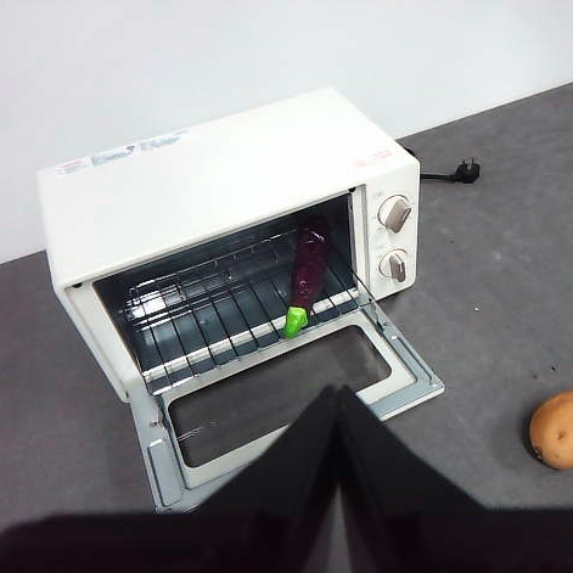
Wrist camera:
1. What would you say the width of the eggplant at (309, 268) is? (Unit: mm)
Roughly 35 millimeters.
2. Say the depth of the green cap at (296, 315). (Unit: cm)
Roughly 56 centimeters.
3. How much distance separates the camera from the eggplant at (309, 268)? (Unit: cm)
Roughly 59 centimeters.
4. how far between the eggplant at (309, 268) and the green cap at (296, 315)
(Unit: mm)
Roughly 62 millimeters.
